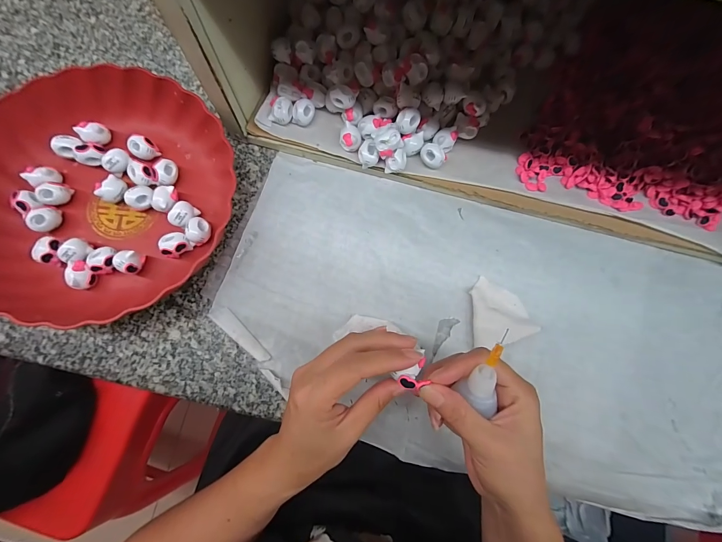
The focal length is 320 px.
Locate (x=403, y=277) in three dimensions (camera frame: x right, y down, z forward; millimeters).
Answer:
(42, 7, 320)

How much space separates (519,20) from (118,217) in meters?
0.464

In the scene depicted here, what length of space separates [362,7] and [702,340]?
1.539 feet

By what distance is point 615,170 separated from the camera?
0.327 metres

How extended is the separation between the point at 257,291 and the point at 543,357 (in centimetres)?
28.1

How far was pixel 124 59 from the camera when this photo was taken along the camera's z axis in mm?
368

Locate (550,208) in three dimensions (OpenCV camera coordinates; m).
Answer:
(0.190, -0.063, 0.321)

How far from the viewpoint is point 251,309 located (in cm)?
30.6

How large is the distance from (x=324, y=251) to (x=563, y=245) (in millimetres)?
249

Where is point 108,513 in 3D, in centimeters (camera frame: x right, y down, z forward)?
(-41.5, 40.0, 52.7)

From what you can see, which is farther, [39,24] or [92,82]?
[39,24]

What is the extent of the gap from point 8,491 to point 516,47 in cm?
87.8

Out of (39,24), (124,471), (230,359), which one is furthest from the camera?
(124,471)

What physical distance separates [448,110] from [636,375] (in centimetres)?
31.7

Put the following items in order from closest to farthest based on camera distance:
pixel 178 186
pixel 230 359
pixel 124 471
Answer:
pixel 230 359 < pixel 178 186 < pixel 124 471

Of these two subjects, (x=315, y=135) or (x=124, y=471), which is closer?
(x=315, y=135)

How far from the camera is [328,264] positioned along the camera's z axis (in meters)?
0.319

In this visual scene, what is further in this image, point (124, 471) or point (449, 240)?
point (124, 471)

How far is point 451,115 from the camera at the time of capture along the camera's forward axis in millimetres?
336

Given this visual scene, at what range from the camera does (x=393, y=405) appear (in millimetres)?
296

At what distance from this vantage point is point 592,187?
329 mm

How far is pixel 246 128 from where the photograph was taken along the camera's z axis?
12.82 inches

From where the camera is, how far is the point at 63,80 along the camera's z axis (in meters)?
0.305
